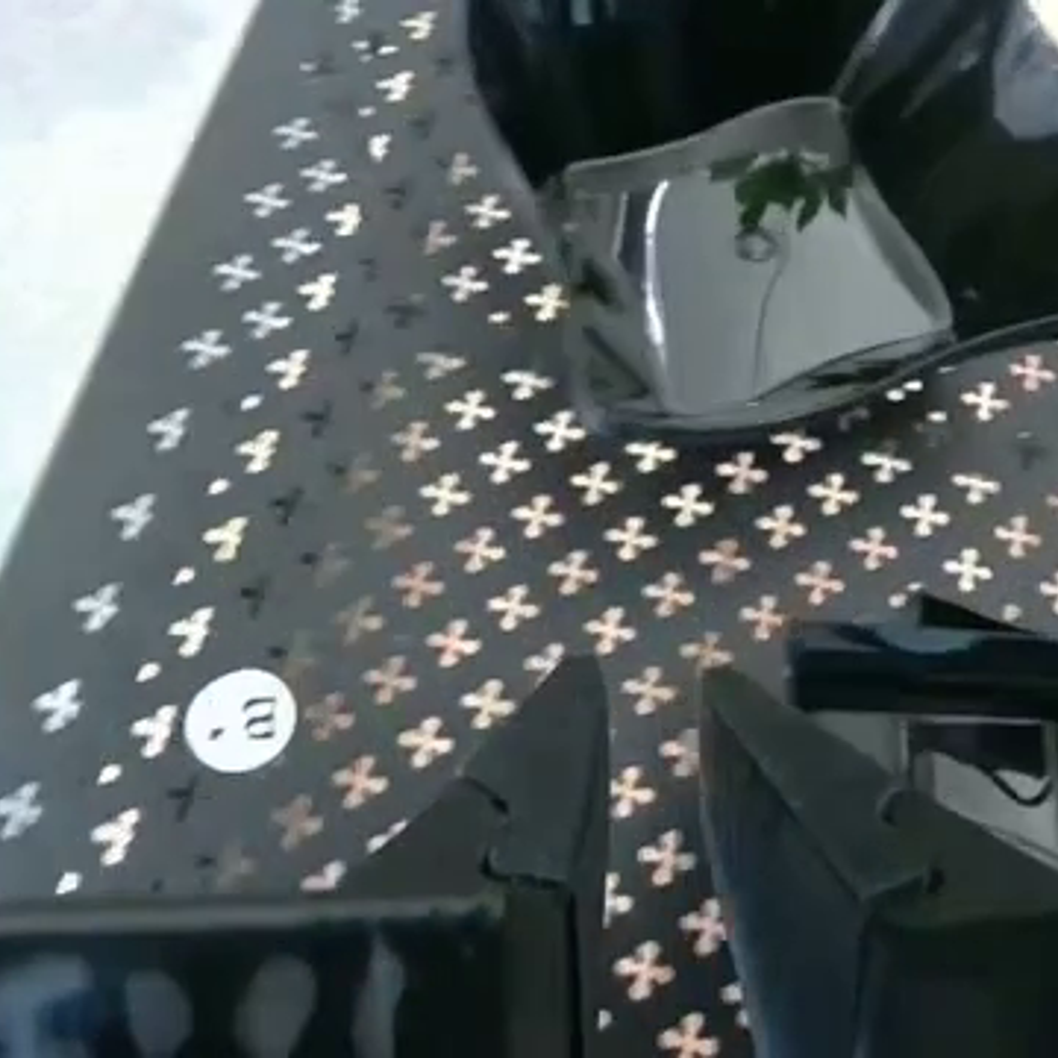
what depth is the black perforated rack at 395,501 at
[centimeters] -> 15.9 centimeters.
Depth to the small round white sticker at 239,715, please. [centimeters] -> 14.6 centimeters.
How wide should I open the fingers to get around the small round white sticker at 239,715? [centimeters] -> 1.7 centimeters.
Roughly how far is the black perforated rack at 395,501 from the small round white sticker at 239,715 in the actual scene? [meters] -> 0.042 meters.
